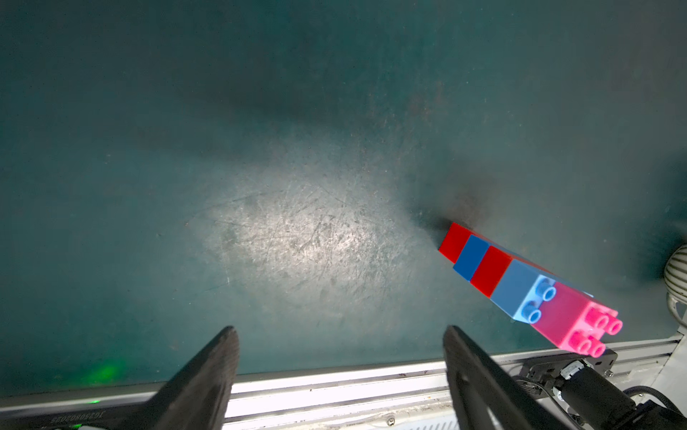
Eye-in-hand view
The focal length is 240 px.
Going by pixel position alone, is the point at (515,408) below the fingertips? Yes
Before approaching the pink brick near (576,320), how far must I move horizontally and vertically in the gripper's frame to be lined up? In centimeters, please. Right: 13.5 centimeters, down: 2.7 centimeters
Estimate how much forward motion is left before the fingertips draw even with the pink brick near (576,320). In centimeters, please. Around 3.4 centimeters
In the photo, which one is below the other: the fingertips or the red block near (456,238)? The fingertips
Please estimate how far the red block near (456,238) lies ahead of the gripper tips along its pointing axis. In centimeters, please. Around 12.6 centimeters
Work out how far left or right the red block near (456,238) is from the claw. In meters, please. Right: 0.108 meters
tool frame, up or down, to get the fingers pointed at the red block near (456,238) Down
